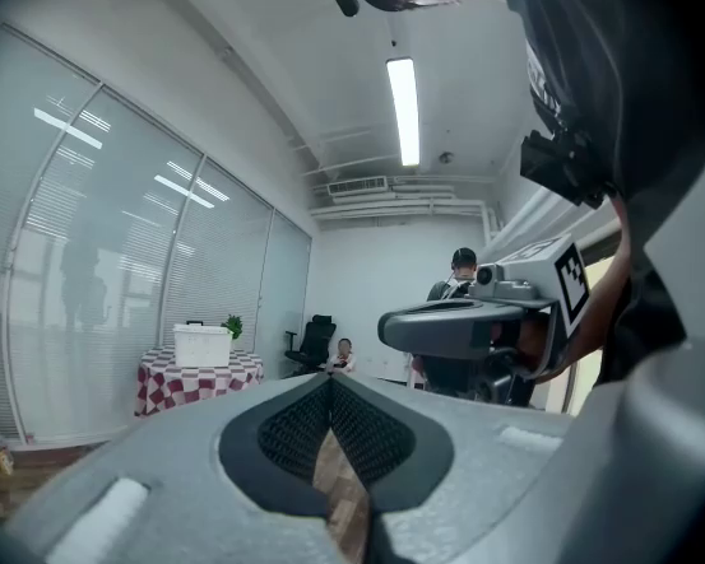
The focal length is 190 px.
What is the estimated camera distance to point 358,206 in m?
2.951

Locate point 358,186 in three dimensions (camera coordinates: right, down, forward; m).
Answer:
(0.112, -1.410, 2.667)

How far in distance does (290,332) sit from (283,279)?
77.0 cm

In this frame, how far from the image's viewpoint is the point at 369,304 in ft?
10.089

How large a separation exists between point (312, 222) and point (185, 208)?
7.531ft

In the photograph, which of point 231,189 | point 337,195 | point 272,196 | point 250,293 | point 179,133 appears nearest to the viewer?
point 179,133

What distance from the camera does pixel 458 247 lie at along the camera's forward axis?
2970 millimetres

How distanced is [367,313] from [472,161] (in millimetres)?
2895

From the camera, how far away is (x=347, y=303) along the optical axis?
314.5cm

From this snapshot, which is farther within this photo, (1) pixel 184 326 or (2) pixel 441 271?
(2) pixel 441 271

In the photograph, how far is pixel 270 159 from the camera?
215.8 cm

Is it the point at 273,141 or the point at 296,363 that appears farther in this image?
the point at 296,363

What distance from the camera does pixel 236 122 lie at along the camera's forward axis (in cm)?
153.3

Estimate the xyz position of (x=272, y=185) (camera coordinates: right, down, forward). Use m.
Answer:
(-1.039, -1.288, 2.237)

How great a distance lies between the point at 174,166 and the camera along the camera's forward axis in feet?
3.366

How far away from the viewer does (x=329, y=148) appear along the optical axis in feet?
8.443

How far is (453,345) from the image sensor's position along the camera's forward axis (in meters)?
0.118

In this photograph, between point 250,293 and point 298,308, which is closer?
point 250,293

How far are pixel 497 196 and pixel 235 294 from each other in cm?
399.9

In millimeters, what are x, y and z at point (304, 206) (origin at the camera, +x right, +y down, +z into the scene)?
(-796, -1267, 3021)

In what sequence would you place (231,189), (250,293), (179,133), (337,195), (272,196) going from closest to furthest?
(179,133) → (231,189) → (250,293) → (272,196) → (337,195)

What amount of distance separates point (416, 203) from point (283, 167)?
2020 millimetres

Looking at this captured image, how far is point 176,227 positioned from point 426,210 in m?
3.107
